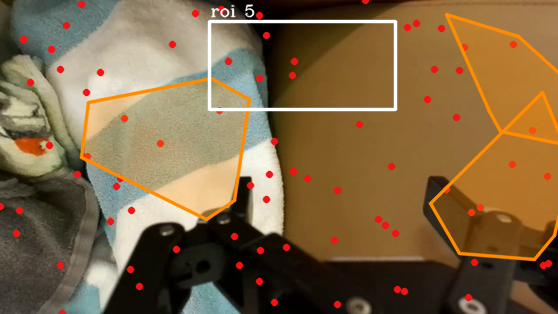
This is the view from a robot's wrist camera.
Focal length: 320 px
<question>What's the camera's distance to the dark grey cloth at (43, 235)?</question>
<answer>That's 34.0 cm.</answer>
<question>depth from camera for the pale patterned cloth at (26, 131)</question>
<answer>Approximately 29.3 cm.</answer>
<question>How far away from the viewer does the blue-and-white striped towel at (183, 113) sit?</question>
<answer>Approximately 33.1 cm.</answer>
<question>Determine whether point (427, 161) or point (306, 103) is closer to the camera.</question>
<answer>Point (427, 161), I think.</answer>
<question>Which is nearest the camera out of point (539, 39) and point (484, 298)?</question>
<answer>Point (484, 298) is closer to the camera.</answer>
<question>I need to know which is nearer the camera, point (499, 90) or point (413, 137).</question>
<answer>Point (499, 90), by the look of it.</answer>
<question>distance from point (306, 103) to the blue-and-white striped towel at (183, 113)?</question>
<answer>12.8 cm or so.</answer>
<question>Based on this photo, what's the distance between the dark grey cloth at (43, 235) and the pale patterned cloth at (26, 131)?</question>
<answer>Roughly 11.9 cm in a straight line.</answer>
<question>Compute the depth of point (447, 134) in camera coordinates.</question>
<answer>23.7 cm or so.</answer>
